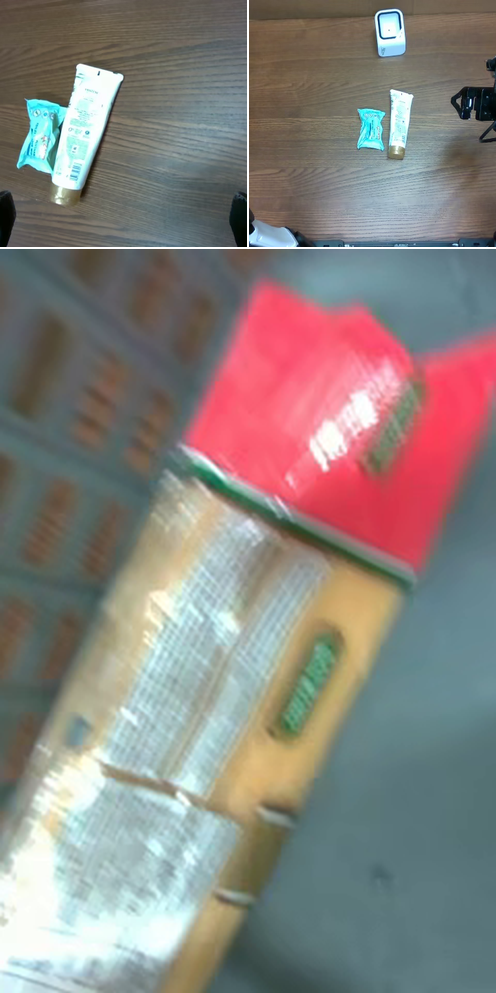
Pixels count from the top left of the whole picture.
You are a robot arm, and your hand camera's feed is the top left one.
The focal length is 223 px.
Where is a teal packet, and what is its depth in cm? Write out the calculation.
Pixel: (41, 134)
Endpoints: (34, 168), (47, 100)
Size in pixels = sqrt((47 - 34)^2 + (168 - 100)^2) = 69 px
Actual size ≈ 11.7 cm
Distance from the camera = focal length * actual size / size in pixels = 223 * 11.7 / 69 = 37.8 cm
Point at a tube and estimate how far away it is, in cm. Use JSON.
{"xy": [84, 130], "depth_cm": 33.8}
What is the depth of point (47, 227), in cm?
37.8
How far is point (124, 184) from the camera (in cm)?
33.6
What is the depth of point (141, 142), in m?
0.334
